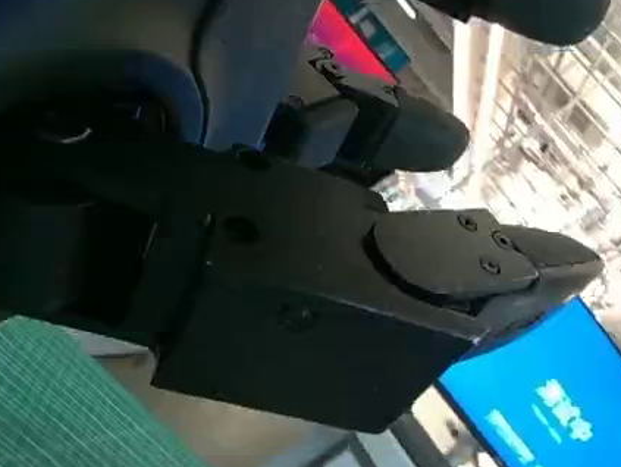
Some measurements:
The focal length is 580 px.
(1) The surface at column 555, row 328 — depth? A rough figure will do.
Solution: 120cm
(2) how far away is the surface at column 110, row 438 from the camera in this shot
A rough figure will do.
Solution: 44cm
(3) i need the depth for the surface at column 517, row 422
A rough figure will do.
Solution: 117cm
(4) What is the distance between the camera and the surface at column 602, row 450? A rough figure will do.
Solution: 119cm
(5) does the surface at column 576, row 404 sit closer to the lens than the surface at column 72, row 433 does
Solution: No
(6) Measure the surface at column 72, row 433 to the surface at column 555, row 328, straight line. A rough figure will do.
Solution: 105cm
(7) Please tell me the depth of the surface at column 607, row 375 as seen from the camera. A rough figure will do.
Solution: 121cm
